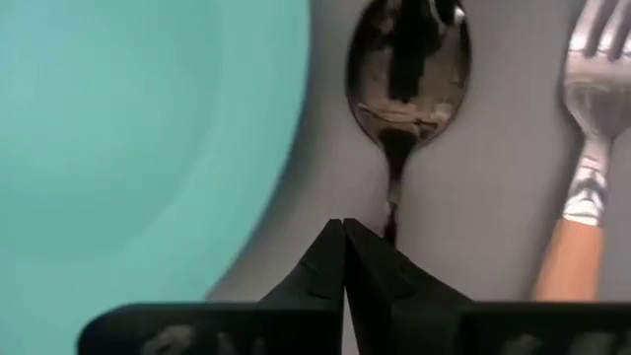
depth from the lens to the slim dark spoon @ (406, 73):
11 cm
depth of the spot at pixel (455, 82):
11 cm
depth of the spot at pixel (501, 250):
11 cm
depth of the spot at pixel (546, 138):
11 cm
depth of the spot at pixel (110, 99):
15 cm
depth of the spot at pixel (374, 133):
11 cm
